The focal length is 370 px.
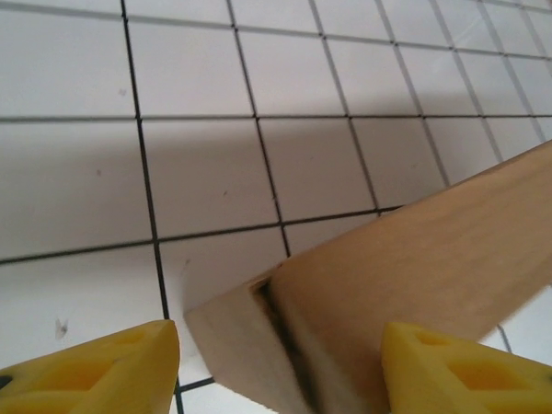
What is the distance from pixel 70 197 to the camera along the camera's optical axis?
0.816 ft

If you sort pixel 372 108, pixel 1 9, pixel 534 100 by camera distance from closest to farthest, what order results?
pixel 1 9 < pixel 372 108 < pixel 534 100

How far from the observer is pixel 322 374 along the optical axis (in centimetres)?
10.2

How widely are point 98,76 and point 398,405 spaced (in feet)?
0.990

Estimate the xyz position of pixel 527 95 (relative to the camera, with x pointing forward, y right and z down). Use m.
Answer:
(0.500, 0.348, -0.155)

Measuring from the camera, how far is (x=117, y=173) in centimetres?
26.5

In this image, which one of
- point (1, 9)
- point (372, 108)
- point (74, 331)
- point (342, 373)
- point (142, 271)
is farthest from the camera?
point (372, 108)

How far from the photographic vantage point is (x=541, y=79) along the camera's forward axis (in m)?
0.528

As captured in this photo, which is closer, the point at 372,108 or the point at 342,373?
the point at 342,373

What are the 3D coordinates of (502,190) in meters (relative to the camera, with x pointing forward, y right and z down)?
(0.156, 0.098, -0.007)

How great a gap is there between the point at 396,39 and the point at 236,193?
29.7 centimetres

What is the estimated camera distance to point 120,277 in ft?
0.799

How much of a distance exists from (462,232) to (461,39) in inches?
18.11

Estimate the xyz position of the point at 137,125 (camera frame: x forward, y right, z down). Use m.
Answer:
(0.283, -0.108, -0.064)

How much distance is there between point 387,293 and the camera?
0.113 meters

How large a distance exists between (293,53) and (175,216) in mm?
210

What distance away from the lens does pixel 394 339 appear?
3.38 inches

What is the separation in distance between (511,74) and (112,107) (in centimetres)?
51.6

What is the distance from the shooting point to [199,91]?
12.33 inches

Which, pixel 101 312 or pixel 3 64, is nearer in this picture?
pixel 101 312

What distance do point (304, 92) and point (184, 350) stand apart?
253mm

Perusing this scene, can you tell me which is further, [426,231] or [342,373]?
[426,231]

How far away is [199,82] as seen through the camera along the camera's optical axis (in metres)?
0.316
